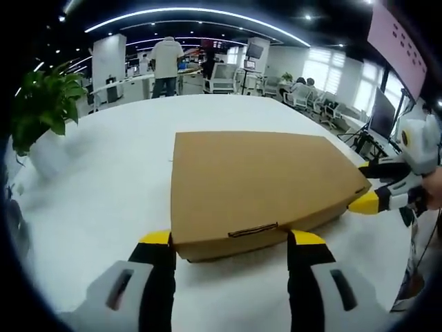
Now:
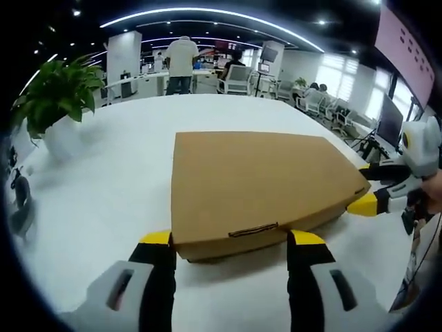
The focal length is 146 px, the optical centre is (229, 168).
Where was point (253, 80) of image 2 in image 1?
[239, 77]
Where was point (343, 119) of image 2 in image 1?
[331, 112]
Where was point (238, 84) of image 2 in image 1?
[224, 82]
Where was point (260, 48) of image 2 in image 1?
[245, 45]
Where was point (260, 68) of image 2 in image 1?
[245, 65]
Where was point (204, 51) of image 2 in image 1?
[189, 51]
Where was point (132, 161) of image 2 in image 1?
[122, 174]
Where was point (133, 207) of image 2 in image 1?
[130, 228]
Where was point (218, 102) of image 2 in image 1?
[207, 102]
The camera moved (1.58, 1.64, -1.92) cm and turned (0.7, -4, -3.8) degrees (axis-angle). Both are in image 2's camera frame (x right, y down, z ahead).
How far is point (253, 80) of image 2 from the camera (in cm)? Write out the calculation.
Match in image 1: (239, 77)
Lens distortion: too large to triangulate
Estimated depth ≈ 355.3 cm
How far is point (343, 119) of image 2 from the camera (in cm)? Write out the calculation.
Match in image 1: (331, 112)
Lens distortion: too large to triangulate
Estimated depth ≈ 284.4 cm
